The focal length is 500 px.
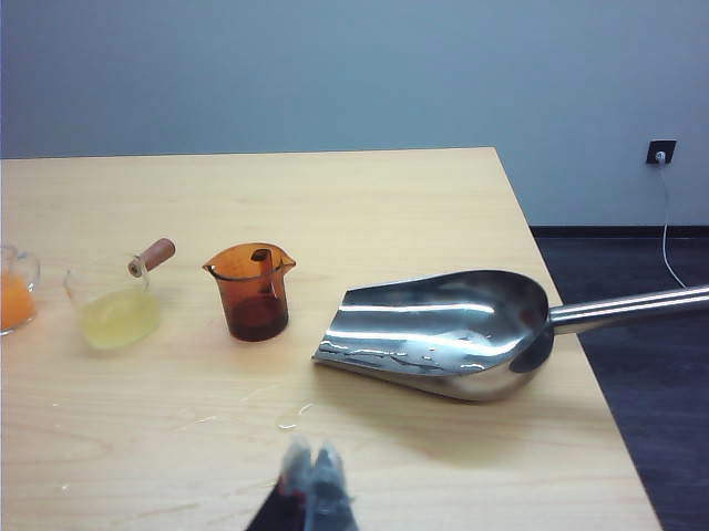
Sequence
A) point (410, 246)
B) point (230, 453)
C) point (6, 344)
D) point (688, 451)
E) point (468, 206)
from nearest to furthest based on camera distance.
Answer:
point (230, 453) → point (6, 344) → point (410, 246) → point (468, 206) → point (688, 451)

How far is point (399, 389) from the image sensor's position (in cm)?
35.2

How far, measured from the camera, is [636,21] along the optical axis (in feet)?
5.266

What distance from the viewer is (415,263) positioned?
1.640ft

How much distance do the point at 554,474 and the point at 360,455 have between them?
11.2 centimetres

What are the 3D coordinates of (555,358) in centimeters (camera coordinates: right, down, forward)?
(14.3, 7.0, 37.3)

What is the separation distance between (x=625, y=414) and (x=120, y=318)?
135.3 centimetres

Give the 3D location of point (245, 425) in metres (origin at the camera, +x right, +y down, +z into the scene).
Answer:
(-0.076, 0.106, 0.332)

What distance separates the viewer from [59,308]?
18.12 inches

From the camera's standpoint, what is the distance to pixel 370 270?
1.613 feet

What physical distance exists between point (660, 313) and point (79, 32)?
6.077 feet

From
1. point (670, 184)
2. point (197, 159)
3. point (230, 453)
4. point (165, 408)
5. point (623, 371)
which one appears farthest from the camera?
point (670, 184)

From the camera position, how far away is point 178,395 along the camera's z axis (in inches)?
14.11

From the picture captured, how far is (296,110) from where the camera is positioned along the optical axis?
172.4cm

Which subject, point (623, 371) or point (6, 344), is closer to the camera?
point (6, 344)

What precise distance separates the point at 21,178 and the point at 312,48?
3.549 feet

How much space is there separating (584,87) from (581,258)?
2.063ft

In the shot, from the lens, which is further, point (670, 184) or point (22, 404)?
point (670, 184)

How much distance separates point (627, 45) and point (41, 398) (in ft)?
6.137

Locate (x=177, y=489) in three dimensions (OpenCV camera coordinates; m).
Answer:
(-0.106, 0.131, 0.293)

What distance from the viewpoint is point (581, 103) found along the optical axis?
1.745m

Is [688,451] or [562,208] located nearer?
[688,451]

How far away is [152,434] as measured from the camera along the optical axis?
329mm
